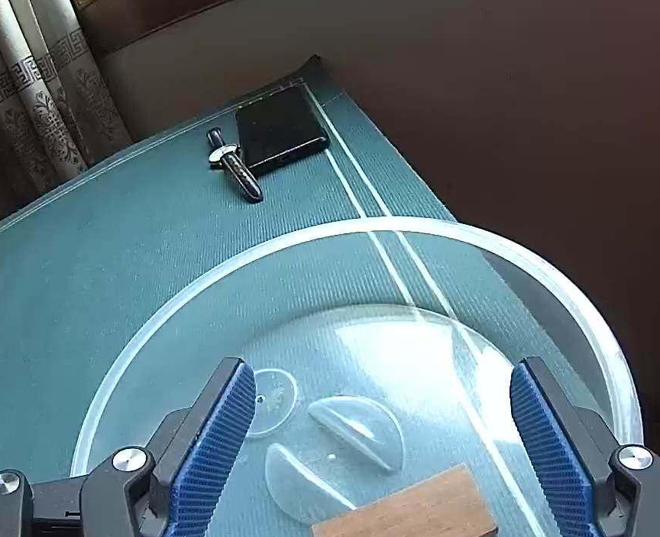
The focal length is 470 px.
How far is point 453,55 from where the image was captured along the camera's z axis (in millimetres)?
466

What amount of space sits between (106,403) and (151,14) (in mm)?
632

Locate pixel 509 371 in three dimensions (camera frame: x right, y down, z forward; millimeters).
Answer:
(74, 44, 184)

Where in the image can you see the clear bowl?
(605, 353)

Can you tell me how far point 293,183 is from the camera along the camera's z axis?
0.36m

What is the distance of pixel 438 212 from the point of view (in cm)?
27.7

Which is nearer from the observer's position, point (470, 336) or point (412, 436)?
point (412, 436)

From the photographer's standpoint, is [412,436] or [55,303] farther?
[55,303]

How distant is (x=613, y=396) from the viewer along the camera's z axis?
0.13m

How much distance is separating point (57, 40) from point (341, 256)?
0.76 m

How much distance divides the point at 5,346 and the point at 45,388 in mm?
103

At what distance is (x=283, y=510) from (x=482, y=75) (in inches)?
18.29

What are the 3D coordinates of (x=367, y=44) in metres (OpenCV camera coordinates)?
(0.039, -0.261, 0.507)

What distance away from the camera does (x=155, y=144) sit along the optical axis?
54.5cm

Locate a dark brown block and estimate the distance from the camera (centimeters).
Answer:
[406,529], 13.7 centimeters

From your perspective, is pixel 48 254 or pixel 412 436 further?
pixel 48 254

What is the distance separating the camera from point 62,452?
231mm

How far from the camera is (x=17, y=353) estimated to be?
12.71 inches

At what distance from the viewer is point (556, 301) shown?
0.548ft
